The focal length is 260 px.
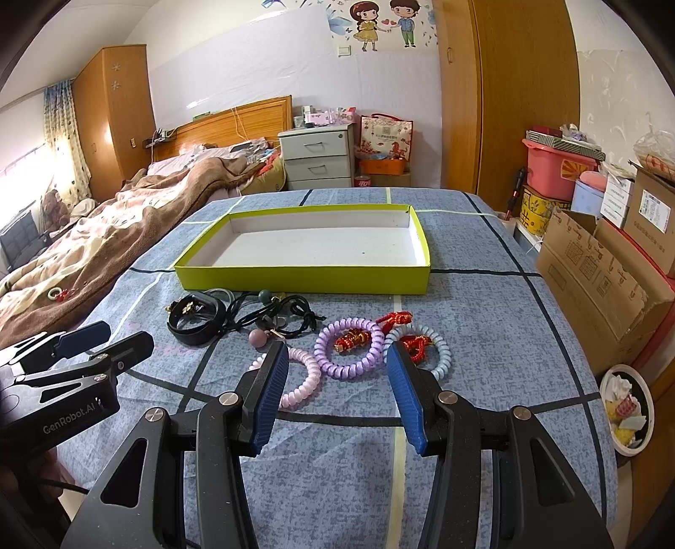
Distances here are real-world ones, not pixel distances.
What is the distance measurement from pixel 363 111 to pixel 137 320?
5.980 feet

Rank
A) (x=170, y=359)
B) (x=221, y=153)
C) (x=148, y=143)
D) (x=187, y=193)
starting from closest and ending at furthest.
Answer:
(x=170, y=359)
(x=187, y=193)
(x=221, y=153)
(x=148, y=143)

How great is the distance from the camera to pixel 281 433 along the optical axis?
0.142 metres

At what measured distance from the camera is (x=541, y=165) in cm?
69.8

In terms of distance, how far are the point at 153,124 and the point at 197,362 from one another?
274.0cm

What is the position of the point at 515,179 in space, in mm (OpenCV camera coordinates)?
(788, -457, 870)

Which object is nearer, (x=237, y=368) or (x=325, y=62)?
(x=237, y=368)

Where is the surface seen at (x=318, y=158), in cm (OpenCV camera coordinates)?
(-10.0, -70.1, 134.4)

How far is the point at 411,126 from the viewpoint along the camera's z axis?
1.401m

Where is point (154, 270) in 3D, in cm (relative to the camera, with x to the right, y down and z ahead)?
(-27.6, -2.0, 32.5)

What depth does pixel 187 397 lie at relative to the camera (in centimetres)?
16.1

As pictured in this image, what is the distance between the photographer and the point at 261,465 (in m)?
0.124

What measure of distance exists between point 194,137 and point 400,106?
1647mm

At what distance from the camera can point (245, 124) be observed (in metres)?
1.585

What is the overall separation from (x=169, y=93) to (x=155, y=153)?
23.73 inches

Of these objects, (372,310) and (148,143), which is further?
(148,143)

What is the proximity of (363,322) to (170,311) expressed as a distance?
7.96 inches

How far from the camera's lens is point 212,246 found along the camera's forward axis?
0.336 metres

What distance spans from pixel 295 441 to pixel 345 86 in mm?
1938

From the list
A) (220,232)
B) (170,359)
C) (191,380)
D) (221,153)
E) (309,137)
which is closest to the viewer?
(191,380)

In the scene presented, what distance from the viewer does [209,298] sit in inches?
9.01

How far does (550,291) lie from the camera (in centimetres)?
21.8

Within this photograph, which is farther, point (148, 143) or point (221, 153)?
point (148, 143)
